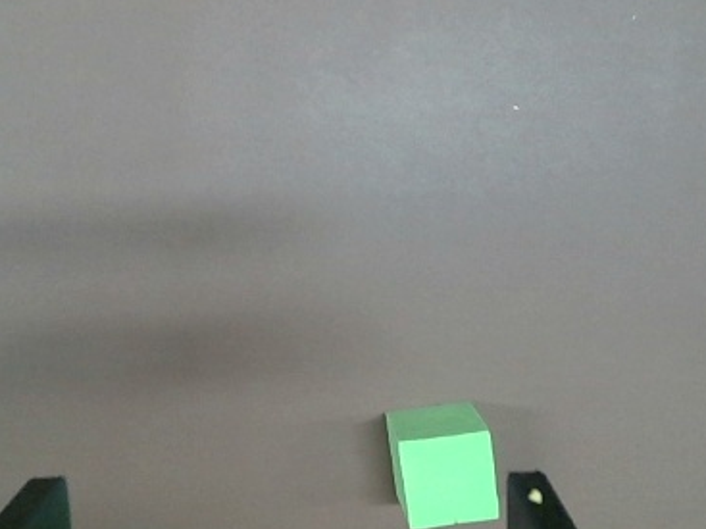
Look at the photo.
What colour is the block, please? The block is light green.
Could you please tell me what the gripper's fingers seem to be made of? They seem to be made of a dark plastic or rubber-like material.
Can you tell how far the green cube @ (441, 464) is from the camera, in millimeters? Leave out the unit. 472
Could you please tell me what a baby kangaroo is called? A joey
Before I do anything, I need to know how wide the green cube @ (441, 464) is. I need it in millimeters. Leave out the unit. 65
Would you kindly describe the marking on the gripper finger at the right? A small pale spot
